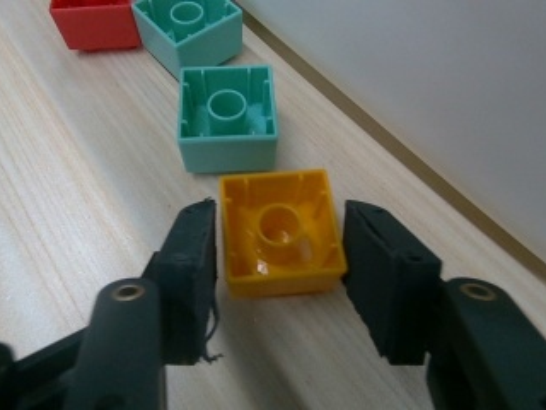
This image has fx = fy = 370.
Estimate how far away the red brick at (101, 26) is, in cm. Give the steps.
Actual size ≈ 3.1 cm
Endpoints: (57, 26), (135, 26)
Size in pixels = 135 − 57 = 78 px
Depth = focal length × actual size / size in pixels = 370 × 3.1 / 78 = 14.7 cm
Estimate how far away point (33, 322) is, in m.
0.111
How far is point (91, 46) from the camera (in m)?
0.158
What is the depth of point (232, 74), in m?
0.128
